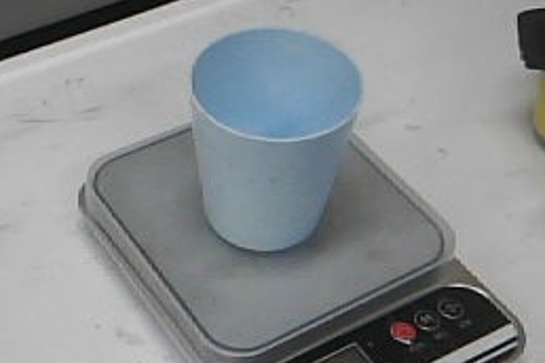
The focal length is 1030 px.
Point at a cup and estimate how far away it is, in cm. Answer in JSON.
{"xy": [275, 89], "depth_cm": 48.2}
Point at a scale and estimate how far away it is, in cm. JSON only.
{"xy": [336, 342], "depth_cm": 47.6}
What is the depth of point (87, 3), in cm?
65.4
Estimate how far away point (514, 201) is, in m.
0.572
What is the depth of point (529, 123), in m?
0.615
